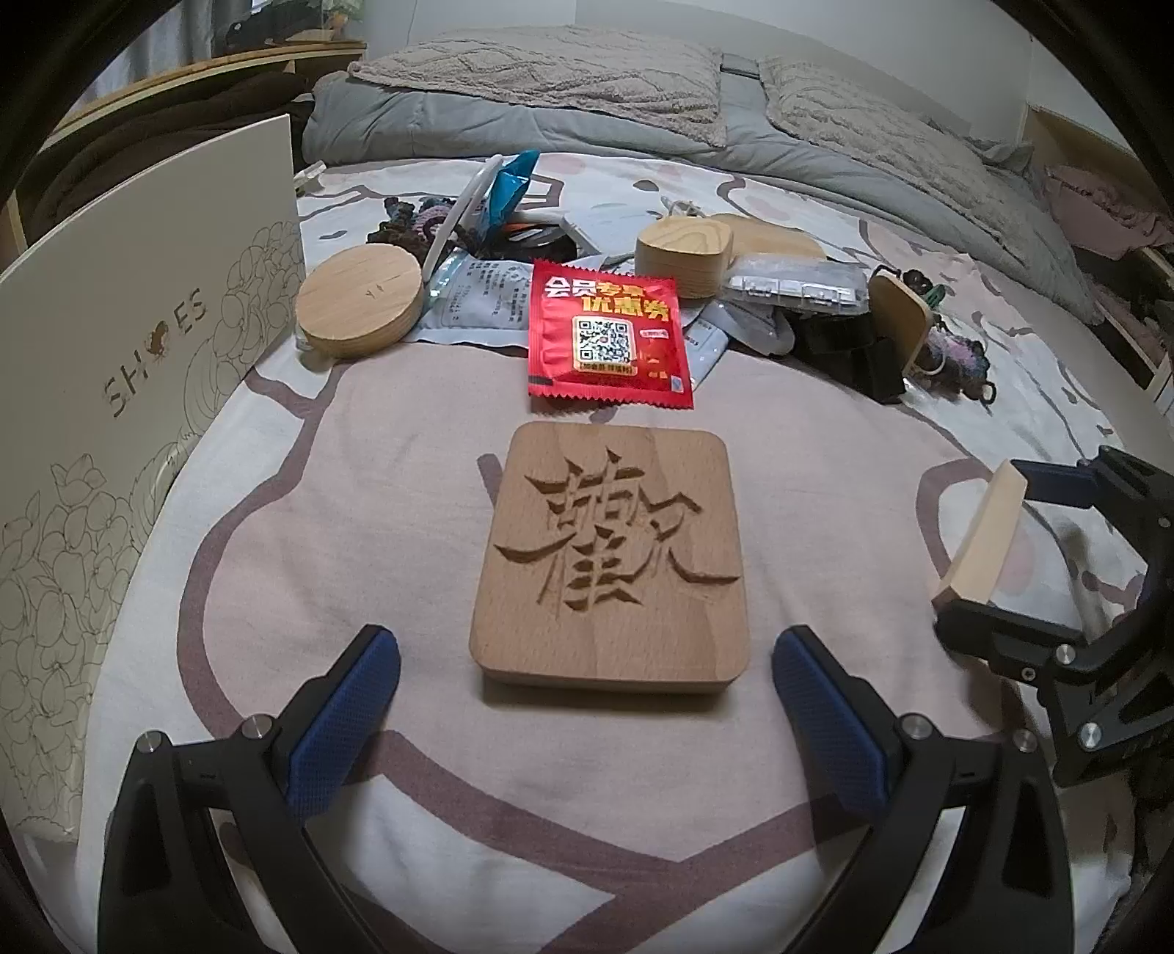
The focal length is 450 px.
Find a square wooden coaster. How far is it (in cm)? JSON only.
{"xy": [613, 555], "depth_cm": 10.6}
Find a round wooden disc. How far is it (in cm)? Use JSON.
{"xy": [360, 299], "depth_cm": 18.0}
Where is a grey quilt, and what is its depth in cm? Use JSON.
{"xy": [413, 133], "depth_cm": 52.3}
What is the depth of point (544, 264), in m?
0.166
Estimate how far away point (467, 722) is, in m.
0.091
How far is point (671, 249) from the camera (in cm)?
17.8
